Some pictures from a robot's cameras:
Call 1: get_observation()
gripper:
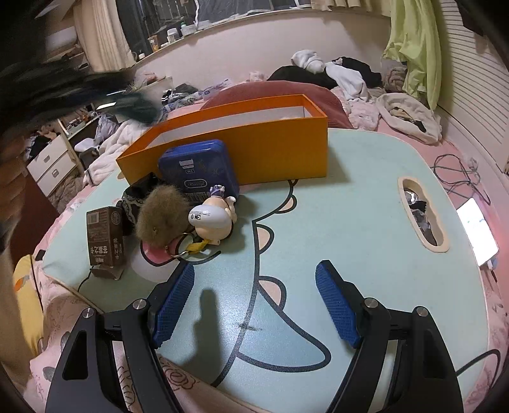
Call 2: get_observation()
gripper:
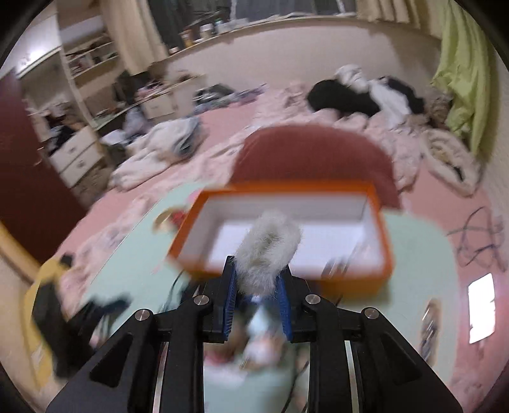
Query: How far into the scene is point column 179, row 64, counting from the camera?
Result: 1289 millimeters.
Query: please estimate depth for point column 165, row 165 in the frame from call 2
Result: 880 millimeters.
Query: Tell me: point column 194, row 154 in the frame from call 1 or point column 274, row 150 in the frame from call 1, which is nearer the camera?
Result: Point column 194, row 154 in the frame from call 1.
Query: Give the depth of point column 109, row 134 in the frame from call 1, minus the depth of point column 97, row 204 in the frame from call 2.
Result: 434 millimeters.
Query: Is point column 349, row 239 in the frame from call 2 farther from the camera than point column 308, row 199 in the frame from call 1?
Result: Yes.
